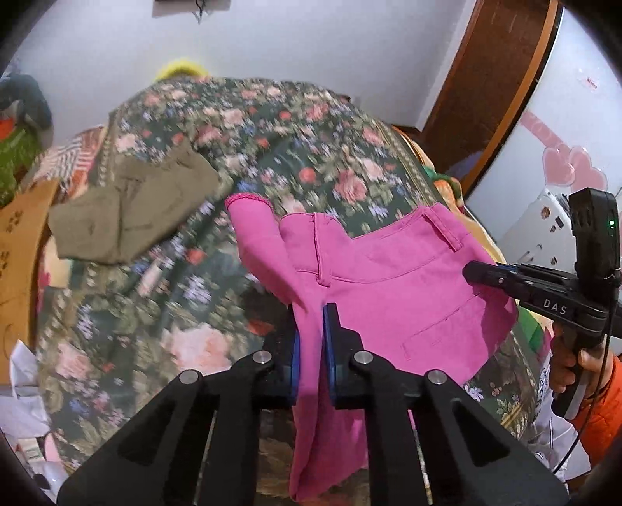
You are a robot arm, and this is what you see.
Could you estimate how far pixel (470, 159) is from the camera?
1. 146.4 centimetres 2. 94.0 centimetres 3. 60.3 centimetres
1. 146.4 centimetres

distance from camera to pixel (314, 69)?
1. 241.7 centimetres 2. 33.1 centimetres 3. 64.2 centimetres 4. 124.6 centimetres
4. 124.6 centimetres

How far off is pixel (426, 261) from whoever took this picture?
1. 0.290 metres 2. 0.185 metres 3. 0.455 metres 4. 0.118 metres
2. 0.185 metres

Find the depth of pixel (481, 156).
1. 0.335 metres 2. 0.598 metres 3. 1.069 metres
3. 1.069 metres

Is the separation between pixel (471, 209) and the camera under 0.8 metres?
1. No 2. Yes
1. No

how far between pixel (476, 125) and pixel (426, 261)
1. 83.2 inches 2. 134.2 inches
1. 83.2 inches

